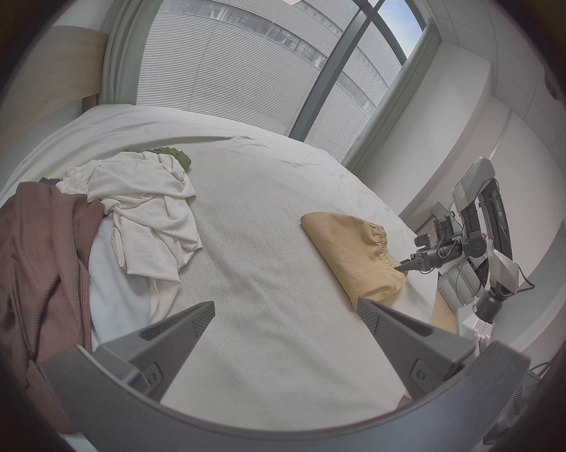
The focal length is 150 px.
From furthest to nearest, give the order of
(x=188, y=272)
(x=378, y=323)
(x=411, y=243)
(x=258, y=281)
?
(x=411, y=243) > (x=258, y=281) > (x=188, y=272) > (x=378, y=323)

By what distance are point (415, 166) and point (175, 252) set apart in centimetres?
219.0

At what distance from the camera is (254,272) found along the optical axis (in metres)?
0.213

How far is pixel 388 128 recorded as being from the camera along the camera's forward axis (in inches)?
56.14

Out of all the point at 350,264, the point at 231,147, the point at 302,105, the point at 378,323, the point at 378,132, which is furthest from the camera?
the point at 378,132

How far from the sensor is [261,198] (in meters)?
0.349

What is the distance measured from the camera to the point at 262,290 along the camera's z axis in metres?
0.200

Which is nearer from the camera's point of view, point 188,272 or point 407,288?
point 188,272

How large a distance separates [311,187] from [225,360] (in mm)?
515

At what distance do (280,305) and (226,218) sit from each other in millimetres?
167

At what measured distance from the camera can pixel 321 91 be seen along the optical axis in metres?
1.021

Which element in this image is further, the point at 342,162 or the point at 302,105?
the point at 342,162

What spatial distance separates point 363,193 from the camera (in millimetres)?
870

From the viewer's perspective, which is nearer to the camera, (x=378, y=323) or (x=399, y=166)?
(x=378, y=323)

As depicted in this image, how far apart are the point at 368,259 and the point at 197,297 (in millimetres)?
329

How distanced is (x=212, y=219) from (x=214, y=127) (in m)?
0.619

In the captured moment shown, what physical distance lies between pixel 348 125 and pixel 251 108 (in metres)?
1.032

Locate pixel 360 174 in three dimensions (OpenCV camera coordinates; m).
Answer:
(1.049, -0.693, 1.858)

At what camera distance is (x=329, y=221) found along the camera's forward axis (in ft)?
1.072

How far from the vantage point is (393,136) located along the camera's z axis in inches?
57.52

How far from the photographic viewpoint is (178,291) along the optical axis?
0.149 m

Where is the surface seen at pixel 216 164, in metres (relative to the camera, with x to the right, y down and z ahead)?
(-0.178, -0.168, 0.375)

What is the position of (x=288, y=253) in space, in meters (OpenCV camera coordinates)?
(0.009, 0.049, 0.268)
